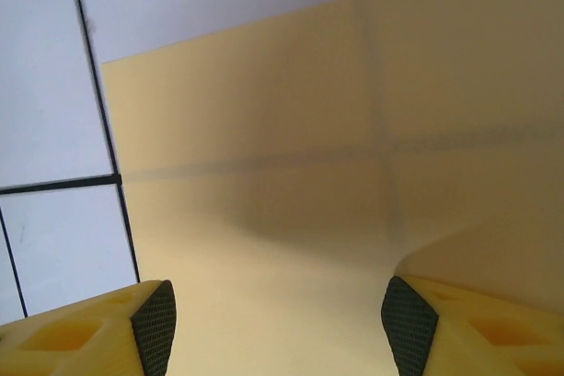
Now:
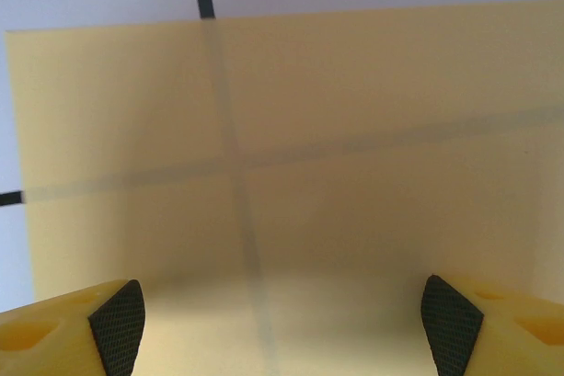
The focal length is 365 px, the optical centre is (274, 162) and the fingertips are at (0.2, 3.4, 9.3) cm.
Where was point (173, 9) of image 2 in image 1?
out of view
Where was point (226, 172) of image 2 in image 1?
[369, 158]
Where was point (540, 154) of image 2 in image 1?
out of view
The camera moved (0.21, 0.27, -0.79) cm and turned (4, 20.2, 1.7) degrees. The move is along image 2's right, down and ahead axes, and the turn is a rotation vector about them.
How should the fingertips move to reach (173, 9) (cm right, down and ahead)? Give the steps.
Same point in image 1: out of view, so can't triangulate
Depth by eye ≈ 9.5 cm
Right of the camera = (x - centre x) · depth / focal length = (173 - 274) · 9.5 / 365 = -2.6 cm
Down from the camera = (y - centre y) · depth / focal length = (9 - 162) · 9.5 / 365 = -4.0 cm
From the fingertips = (right, down, depth) - fingertips = (-2.6, -4.0, 9.5) - (0.2, 3.4, 9.3) = (-2.8, -7.4, 0.2) cm
Between the fingers? no
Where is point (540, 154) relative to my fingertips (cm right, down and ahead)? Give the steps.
Same point in image 1: out of view, so can't triangulate
Depth by eye ≈ 8.7 cm
Right of the camera = (x - centre x) · depth / focal length = (540 - 274) · 8.7 / 365 = 6.3 cm
Down from the camera = (y - centre y) · depth / focal length = (154 - 162) · 8.7 / 365 = -0.2 cm
From the fingertips = (right, down, depth) - fingertips = (6.3, -0.2, 8.7) - (0.2, 3.4, 9.3) = (6.1, -3.6, -0.6) cm
Between the fingers? no
